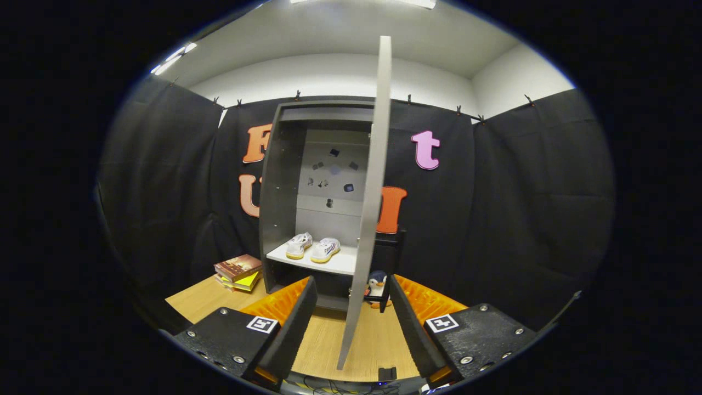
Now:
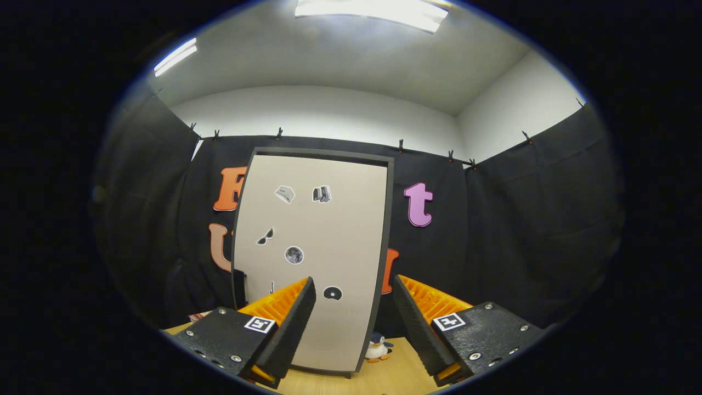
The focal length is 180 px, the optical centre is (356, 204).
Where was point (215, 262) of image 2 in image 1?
[244, 210]
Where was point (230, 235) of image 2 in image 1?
[258, 182]
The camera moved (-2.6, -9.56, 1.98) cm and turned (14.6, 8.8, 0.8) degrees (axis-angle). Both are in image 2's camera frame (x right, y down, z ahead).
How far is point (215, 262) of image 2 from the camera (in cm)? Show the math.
Same point in image 1: (244, 210)
Lens distortion: too large to triangulate
Depth by eye: about 69.7 cm
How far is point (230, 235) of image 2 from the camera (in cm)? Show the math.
Same point in image 1: (258, 182)
Lens distortion: too large to triangulate
Depth by eye: about 75.4 cm
